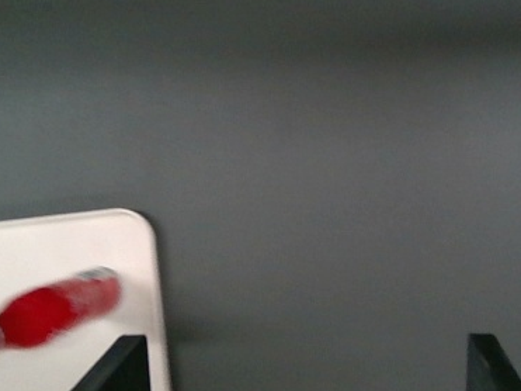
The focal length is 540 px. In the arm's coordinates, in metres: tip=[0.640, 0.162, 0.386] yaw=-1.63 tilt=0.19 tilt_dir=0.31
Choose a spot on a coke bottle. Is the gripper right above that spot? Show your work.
Coke bottle: pixel (47, 311)
Spot straight below the gripper: (358, 230)
Offset right in the picture: about -0.252 m
Offset up in the picture: about -0.054 m
Picture right, in the arm's axes = (cos(yaw), sin(yaw)) = (cos(-1.63), sin(-1.63)) = (-0.059, -0.998)
Picture up, in the arm's axes = (-sin(yaw), cos(yaw)) = (0.998, -0.059)
Move = offset right * picture right + offset up * picture up = -0.252 * (-0.059, -0.998) + (-0.054) * (0.998, -0.059) = (-0.039, 0.255) m
Target = tip + move = (0.640, 0.162) + (-0.039, 0.255) = (0.601, 0.417) m
Distance to move = sqrt((-0.039)^2 + 0.255^2) = 0.258 m
Lined up (within 0.02 m)? 0.258 >= 0.02, so no
